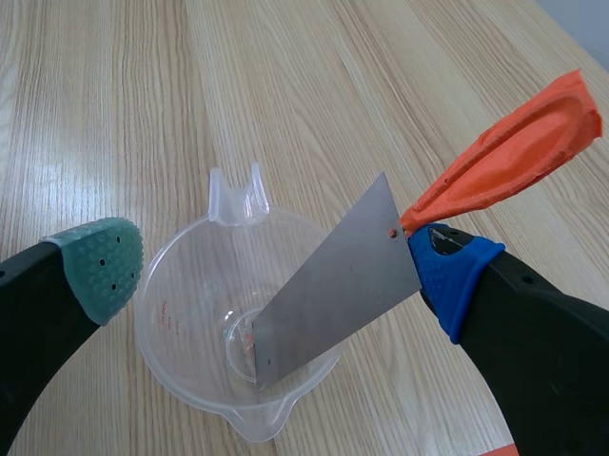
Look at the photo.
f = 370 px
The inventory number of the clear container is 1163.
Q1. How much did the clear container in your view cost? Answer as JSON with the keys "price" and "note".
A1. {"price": null, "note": "can't tell the price from the photo"}

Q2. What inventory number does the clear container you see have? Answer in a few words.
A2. Inventory number 1163

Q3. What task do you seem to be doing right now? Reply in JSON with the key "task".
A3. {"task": "holding a flat metal blade over or in a clear plastic cup, perhaps to place it there or lift it out"}

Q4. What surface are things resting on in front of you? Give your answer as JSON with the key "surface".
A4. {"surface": "a light wood-grain tabletop"}

Q5. depth of the spot at (80, 332)
Use mm. No need to be exact. Return JSON.
A5. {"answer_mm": 93}

